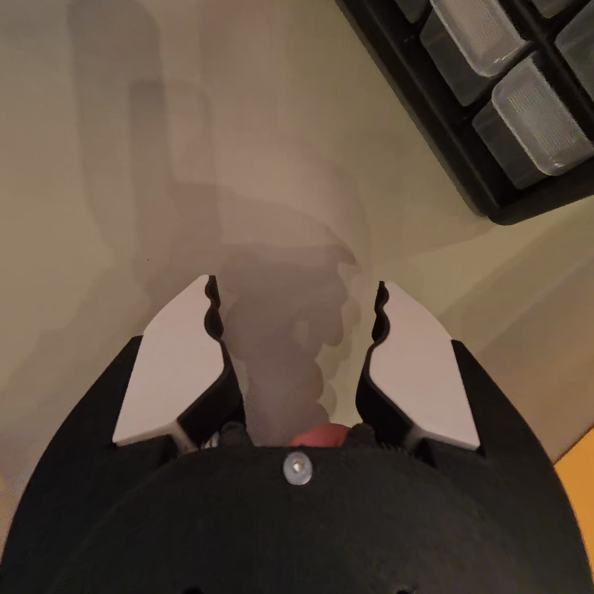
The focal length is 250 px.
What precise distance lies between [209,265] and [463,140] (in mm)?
176

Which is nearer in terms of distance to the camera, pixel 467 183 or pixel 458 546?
pixel 458 546

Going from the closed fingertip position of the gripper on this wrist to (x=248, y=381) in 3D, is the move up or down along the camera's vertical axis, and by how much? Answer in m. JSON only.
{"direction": "down", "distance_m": 0.062}

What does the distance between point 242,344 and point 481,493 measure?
126mm

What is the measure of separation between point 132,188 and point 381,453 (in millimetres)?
185

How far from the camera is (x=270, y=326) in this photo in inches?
6.15

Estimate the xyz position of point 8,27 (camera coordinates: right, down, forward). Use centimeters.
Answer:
(-17.6, -16.4, 15.2)

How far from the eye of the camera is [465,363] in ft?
0.253

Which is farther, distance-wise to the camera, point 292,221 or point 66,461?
point 292,221

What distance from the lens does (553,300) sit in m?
0.175

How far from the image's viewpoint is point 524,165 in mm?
142

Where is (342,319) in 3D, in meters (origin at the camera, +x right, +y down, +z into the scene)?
(0.029, 0.014, 0.161)

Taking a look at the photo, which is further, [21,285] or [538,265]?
[538,265]

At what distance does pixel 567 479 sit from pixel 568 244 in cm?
15.9

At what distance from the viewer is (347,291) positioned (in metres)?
0.162

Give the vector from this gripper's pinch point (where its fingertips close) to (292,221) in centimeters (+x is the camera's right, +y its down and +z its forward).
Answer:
(-0.3, -3.9, 1.8)

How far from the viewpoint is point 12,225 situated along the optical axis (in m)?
0.145

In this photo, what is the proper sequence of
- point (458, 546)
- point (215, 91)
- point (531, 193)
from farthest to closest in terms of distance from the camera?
point (215, 91)
point (531, 193)
point (458, 546)

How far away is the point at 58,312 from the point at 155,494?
15.3cm

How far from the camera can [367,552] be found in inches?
1.56

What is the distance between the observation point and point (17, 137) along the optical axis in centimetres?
14.8

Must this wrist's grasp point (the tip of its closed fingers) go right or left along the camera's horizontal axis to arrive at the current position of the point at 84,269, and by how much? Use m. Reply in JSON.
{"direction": "left", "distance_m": 0.126}

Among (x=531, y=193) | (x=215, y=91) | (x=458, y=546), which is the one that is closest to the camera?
(x=458, y=546)

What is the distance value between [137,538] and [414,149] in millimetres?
221

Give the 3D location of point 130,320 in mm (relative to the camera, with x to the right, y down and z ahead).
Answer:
(-99, 14, 148)

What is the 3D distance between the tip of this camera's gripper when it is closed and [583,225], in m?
0.215

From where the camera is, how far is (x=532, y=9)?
10.8 centimetres
